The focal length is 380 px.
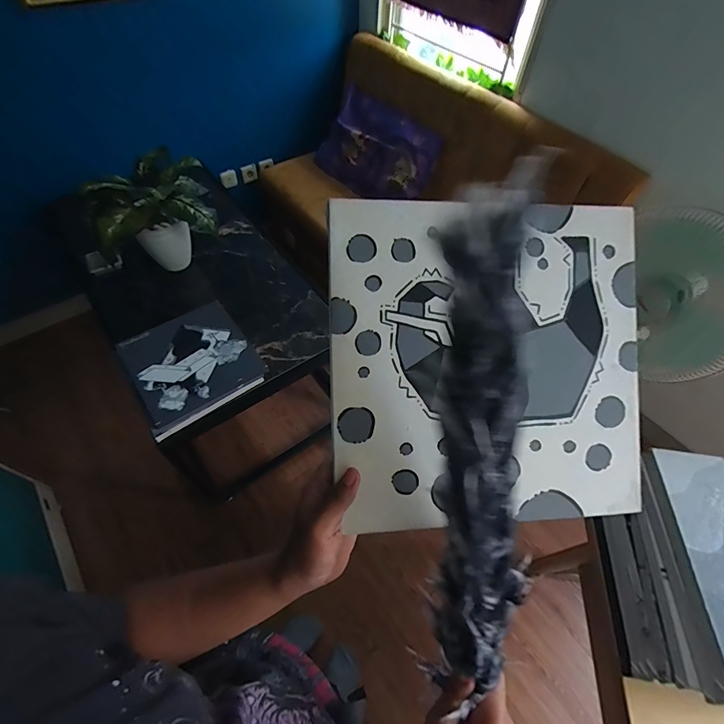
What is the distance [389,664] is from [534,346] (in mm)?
1213

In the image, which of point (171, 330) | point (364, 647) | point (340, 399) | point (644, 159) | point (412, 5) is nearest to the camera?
point (340, 399)

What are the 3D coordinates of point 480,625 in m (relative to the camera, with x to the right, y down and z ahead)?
(0.093, 0.208, 0.298)

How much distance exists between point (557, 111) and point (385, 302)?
148.5 cm

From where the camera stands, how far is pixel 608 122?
4.435ft

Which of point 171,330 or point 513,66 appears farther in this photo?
point 513,66

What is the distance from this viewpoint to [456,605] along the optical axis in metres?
0.301

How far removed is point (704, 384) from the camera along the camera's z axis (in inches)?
52.65

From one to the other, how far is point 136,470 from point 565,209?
153.0 centimetres

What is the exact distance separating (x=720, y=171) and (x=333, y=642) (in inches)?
78.71

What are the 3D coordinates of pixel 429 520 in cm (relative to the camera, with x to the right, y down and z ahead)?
(6.0, 14.2, 33.9)

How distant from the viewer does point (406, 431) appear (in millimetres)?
341

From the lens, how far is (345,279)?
337mm

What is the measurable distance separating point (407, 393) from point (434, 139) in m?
1.553

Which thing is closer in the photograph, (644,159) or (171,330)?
(171,330)

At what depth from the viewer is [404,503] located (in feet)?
1.116

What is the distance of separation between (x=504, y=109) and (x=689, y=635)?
152.0 cm

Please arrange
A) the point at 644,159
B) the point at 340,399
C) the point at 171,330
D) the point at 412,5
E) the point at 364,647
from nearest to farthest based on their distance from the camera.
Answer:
the point at 340,399 < the point at 171,330 < the point at 364,647 < the point at 644,159 < the point at 412,5

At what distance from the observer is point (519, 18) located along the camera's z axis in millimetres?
1282

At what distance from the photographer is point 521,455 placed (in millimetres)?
356

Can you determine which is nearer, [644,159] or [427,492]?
[427,492]

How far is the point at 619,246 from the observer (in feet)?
1.226

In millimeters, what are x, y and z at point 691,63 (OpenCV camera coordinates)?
(1006, -911, 1155)
